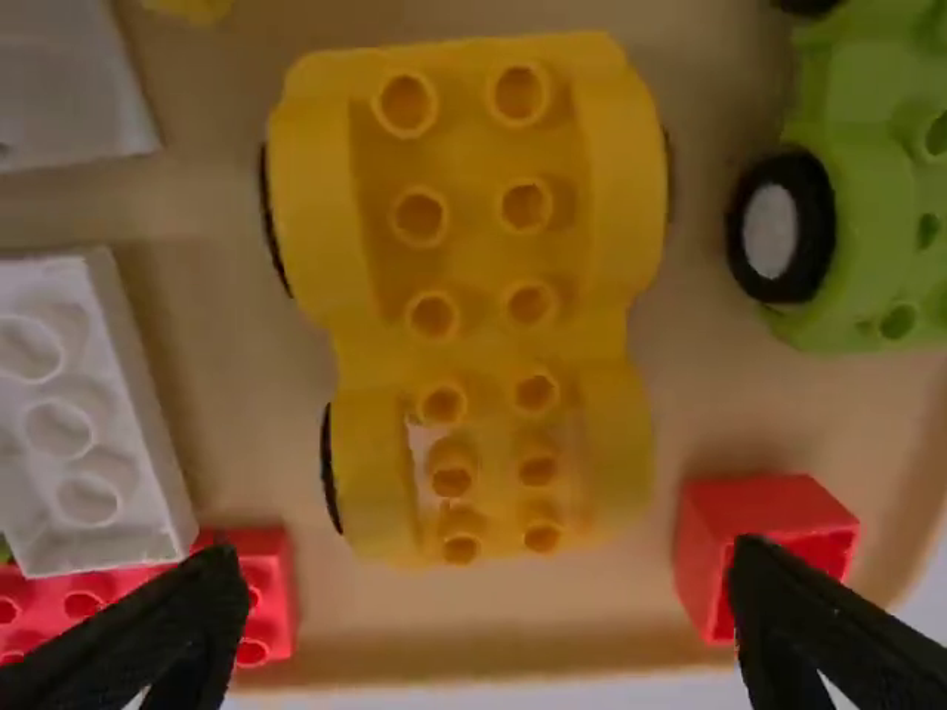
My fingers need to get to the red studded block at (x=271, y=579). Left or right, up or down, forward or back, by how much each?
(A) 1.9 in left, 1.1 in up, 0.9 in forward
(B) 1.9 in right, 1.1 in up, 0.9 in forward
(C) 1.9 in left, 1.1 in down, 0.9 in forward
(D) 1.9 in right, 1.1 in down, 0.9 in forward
C
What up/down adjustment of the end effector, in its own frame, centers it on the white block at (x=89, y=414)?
0.7 in up
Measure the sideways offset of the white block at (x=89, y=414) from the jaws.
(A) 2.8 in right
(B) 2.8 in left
B
